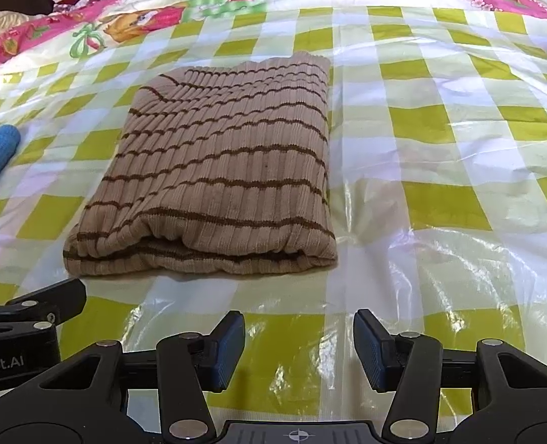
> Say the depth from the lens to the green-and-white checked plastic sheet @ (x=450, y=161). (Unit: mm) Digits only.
269
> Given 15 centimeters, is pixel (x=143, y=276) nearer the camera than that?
no
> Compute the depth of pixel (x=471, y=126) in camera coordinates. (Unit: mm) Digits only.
294
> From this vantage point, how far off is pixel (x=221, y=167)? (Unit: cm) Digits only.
24.1
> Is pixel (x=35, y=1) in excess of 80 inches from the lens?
no
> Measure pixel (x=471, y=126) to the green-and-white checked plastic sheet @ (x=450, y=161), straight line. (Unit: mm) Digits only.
58
